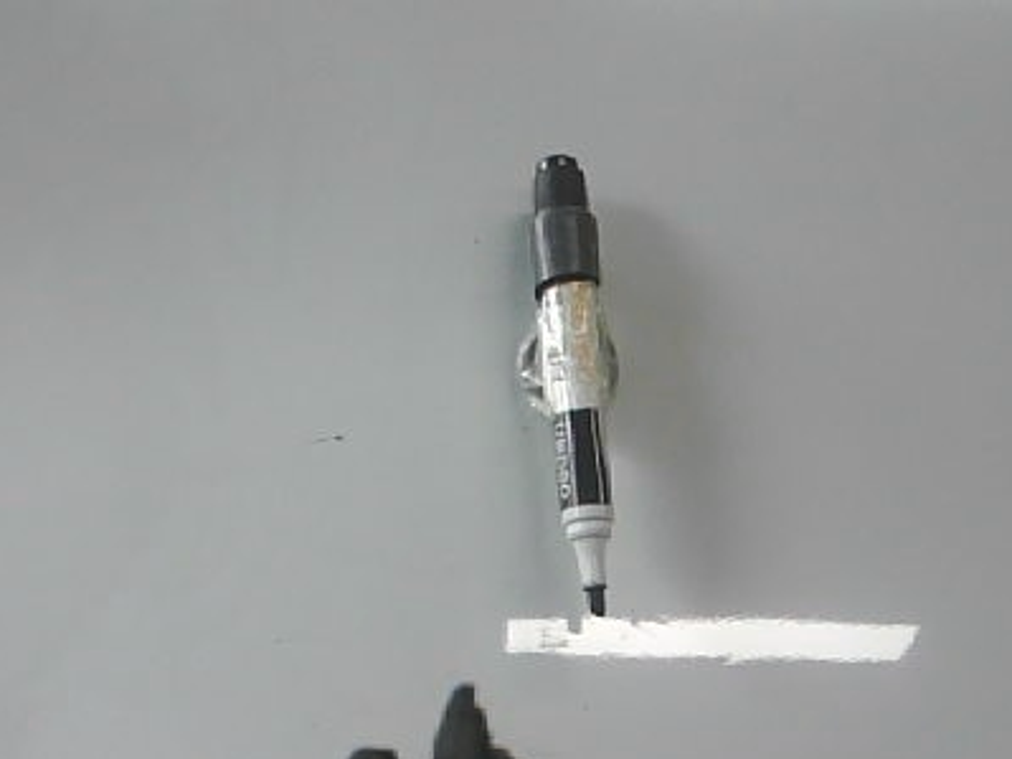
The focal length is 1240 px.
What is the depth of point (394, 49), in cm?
39.1
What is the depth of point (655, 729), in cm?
36.2
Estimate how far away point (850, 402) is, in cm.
37.8
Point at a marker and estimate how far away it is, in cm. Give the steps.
Pixel: (574, 382)
Edge pixels: (568, 156), (568, 534)
Size in the image = 534 − 156 = 378 px
Real size ≈ 11.4 cm
Depth = focal length × real size ÷ size in the image = 1240 × 11.4 ÷ 378 = 37.4 cm
